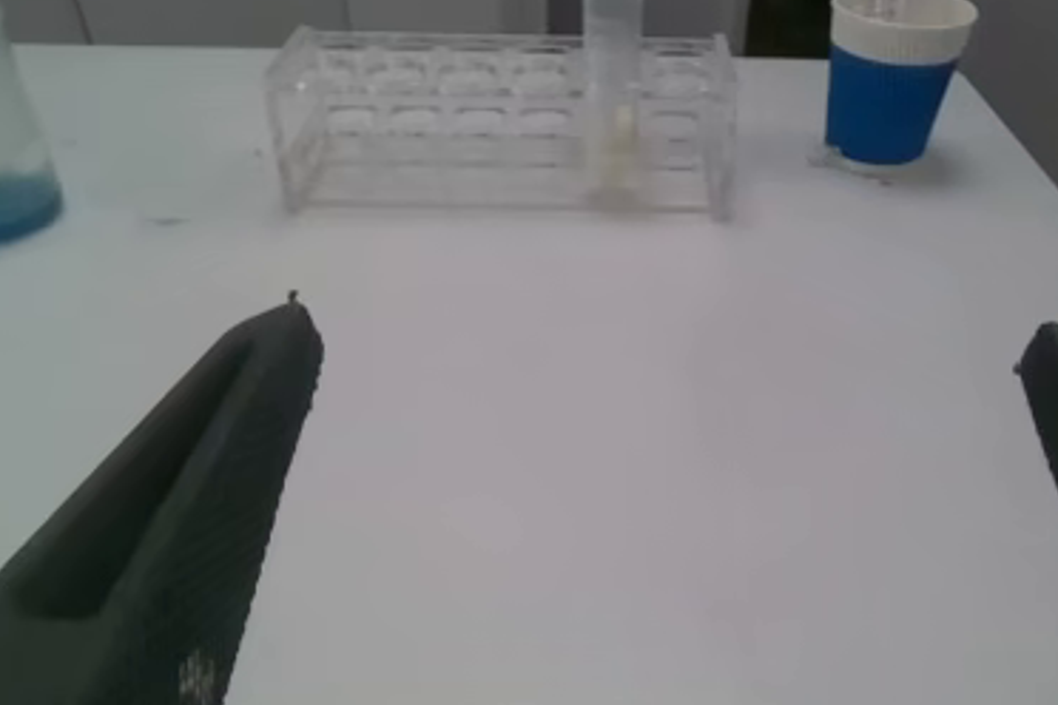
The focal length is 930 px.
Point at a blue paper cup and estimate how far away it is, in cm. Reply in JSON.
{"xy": [894, 58], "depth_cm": 49.2}
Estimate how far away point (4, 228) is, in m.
0.464
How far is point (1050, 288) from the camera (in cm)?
45.0
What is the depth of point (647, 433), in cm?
36.4
